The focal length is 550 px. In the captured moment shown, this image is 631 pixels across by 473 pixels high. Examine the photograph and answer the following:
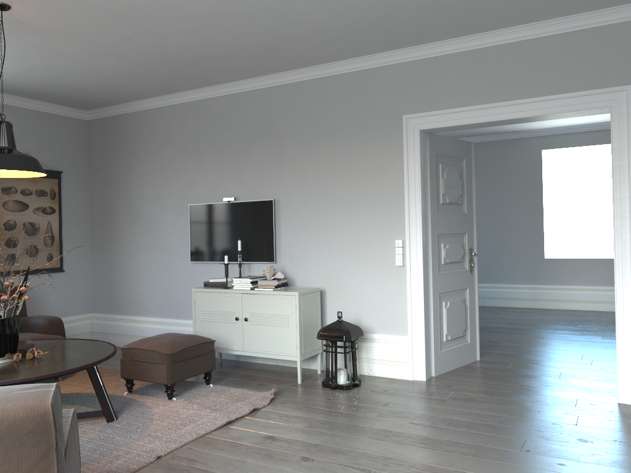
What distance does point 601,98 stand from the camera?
3838 mm

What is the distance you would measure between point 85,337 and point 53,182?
182 cm

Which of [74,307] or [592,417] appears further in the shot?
[74,307]

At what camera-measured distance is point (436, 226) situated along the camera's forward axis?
4.69m

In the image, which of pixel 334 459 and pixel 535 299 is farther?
pixel 535 299

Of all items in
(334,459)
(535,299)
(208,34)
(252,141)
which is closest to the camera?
(334,459)

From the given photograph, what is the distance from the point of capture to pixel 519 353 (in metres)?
5.38

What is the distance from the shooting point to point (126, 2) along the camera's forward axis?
11.4 feet

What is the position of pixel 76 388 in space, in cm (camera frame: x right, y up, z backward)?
(-196, -128, -450)

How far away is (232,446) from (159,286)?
10.1 feet

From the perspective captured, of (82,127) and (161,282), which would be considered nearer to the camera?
(161,282)

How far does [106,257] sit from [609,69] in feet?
17.6

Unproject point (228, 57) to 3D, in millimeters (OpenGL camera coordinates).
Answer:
(-730, 1480, -4608)

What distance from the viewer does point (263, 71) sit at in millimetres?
5013

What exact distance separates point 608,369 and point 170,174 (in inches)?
182

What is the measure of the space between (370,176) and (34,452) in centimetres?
358

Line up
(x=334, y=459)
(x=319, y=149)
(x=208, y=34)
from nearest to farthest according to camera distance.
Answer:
(x=334, y=459) → (x=208, y=34) → (x=319, y=149)

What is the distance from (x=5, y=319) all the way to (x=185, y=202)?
102 inches

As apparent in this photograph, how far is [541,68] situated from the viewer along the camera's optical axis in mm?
4049

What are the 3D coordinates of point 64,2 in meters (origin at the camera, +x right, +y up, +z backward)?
(-1.59, 1.46, -3.46)

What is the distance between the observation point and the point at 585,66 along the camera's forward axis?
12.8 feet

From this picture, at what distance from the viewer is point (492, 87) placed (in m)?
4.22

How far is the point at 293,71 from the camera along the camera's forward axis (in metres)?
5.02
